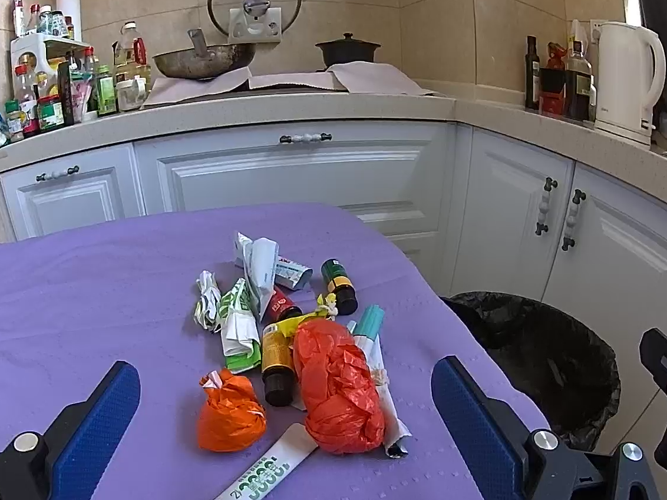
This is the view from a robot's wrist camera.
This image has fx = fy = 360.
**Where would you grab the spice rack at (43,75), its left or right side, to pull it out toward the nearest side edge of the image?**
left

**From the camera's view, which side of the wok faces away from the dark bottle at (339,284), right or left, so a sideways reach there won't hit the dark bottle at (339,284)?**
left

